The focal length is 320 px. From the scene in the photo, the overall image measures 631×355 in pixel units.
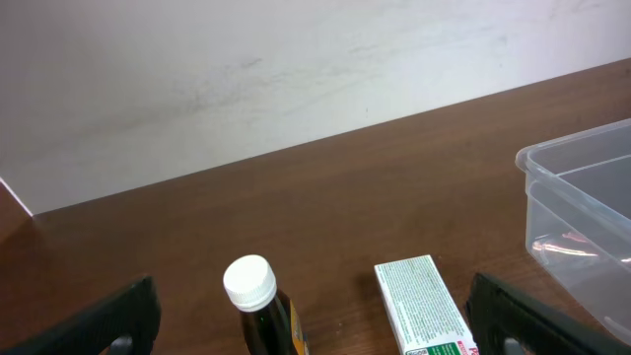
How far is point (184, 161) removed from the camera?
2.109 feet

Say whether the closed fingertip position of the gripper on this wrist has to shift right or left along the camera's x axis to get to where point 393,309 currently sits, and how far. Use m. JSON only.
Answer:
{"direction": "right", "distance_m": 0.062}

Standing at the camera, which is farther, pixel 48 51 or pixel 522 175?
pixel 48 51

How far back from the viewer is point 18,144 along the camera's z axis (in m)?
0.596

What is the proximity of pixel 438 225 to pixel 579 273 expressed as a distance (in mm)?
135

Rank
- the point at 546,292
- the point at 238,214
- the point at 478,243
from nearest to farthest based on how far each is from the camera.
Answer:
1. the point at 546,292
2. the point at 478,243
3. the point at 238,214

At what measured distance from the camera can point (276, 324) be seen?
187 mm

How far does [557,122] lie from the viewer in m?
0.484

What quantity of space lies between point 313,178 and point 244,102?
21.1cm

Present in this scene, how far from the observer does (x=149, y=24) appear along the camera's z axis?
1.719ft

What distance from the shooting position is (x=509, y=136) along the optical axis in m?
0.485

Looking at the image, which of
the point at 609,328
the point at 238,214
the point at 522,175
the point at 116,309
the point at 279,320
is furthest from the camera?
the point at 238,214

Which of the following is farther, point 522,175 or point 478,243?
point 522,175

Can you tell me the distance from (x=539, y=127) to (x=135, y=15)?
66.5 centimetres

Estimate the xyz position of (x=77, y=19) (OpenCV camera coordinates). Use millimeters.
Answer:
(-386, -258, 511)

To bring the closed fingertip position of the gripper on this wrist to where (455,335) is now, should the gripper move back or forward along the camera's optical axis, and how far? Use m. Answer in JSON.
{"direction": "forward", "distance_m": 0.126}

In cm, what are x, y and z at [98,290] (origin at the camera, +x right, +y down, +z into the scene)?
(-27.7, 14.2, 40.2)

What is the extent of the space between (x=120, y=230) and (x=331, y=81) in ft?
1.461

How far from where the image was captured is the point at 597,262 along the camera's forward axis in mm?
217

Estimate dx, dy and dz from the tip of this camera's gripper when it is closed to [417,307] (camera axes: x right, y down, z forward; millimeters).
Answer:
(79, 66, 152)

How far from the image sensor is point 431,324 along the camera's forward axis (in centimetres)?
23.2

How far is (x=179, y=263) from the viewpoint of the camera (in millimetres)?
409

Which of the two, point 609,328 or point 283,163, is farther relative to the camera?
point 283,163

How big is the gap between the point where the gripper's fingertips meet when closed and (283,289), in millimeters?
252

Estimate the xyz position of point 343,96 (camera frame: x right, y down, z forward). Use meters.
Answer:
(0.052, -0.158, 0.611)

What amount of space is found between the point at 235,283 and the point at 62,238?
0.546 metres

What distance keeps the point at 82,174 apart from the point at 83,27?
0.280m
